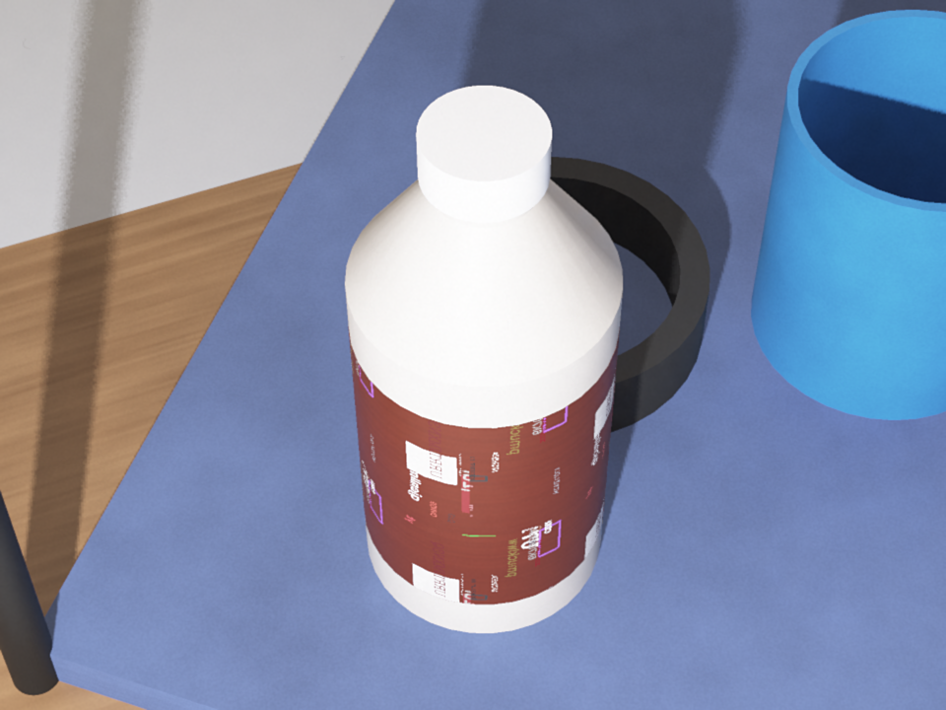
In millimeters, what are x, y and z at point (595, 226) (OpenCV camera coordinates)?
(30, -31, 463)

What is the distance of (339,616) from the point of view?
533 mm

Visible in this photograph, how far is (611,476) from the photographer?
0.562 m

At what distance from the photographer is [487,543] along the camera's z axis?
49.4 cm

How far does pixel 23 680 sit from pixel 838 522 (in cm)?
23.3

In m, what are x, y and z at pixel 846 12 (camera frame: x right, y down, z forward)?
(0.134, -0.123, 0.687)

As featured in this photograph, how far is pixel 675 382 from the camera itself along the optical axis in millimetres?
575

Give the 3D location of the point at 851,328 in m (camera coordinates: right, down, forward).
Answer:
(0.108, -0.007, 0.548)

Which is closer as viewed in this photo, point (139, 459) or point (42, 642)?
point (42, 642)

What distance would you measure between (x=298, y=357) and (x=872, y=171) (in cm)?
18.8

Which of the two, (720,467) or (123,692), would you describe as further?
(720,467)

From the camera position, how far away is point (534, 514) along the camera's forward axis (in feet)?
1.600

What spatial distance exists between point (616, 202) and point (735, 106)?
0.258 feet

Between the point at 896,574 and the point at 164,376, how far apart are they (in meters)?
0.232

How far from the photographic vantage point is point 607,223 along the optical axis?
0.614 m

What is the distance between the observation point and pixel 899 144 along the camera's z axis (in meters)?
0.590

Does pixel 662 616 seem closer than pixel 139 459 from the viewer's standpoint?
Yes

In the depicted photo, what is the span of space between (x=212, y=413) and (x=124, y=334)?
5.6cm

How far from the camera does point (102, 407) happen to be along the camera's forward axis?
0.596 meters

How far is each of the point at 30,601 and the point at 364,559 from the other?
0.095m

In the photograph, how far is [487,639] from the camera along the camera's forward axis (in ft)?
1.732
